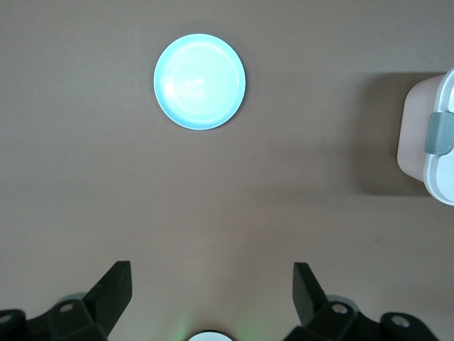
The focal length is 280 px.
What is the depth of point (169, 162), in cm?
60.6
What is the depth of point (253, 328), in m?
0.69
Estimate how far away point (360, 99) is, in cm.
56.5
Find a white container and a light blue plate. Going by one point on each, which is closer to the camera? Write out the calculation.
White container: at (426, 141), depth: about 43.7 cm
Light blue plate: at (199, 71), depth: about 55.8 cm
Depths: 43.7 < 55.8
Closer: white container
